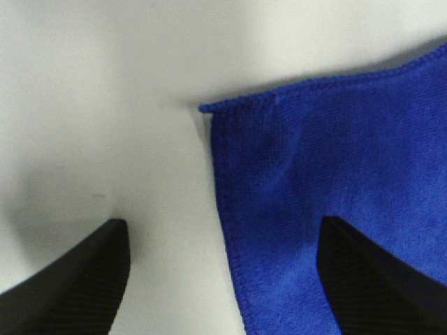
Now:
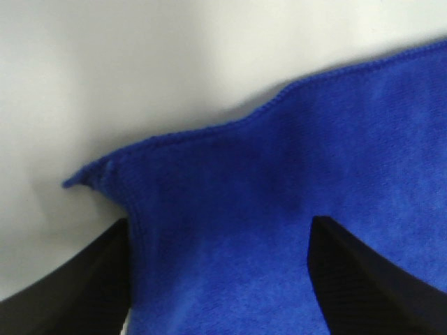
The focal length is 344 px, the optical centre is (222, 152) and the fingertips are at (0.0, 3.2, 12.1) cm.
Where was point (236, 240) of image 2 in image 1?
[375, 195]
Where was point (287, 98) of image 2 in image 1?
[444, 54]
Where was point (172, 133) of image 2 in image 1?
[326, 77]
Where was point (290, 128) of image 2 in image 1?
[440, 87]
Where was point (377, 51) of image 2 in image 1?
out of view
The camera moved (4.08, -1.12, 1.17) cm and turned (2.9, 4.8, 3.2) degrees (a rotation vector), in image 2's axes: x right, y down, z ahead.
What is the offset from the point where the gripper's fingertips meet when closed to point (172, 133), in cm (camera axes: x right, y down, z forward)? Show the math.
In image 1: (326, 77)
Lens distortion: small
Corrected for the turn = (326, 77) rotated by (-2.9, -4.8, -3.2) degrees = (291, 92)
Shift in x = 291 - 172 = 119 px
Pixels from centre = 291 - 222 = 69 px
Depth = (focal length × move right - pixels from centre × move ahead) / shift = (344 × 4.08 - 69 × 1.17) / 119 = (1403.52 - 80.73) / 119 = 1322.79 / 119 = 11.1 cm
Right of the camera = (x - centre x) × depth / focal length = (172 - 222) × 11.1 / 344 = -1.6 cm
Down from the camera = (y - centre y) × depth / focal length = (133 - 152) × 11.1 / 344 = -0.6 cm
Offset = (right, down, depth) - fingertips = (-1.6, -0.6, 11.1) - (0.0, 3.2, 12.1) = (-1.6, -3.8, -1.0) cm
Between the fingers? no
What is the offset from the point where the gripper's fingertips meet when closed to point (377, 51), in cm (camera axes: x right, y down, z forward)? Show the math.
In image 1: out of view, so can't triangulate
Depth by eye ≈ 13.6 cm
Right of the camera = (x - centre x) × depth / focal length = (377 - 222) × 13.6 / 344 = 6.1 cm
Down from the camera = (y - centre y) × depth / focal length = (51 - 152) × 13.6 / 344 = -4.0 cm
Offset = (right, down, depth) - fingertips = (6.1, -4.0, 13.6) - (0.0, 3.2, 12.1) = (6.1, -7.2, 1.5) cm
Between the fingers? no
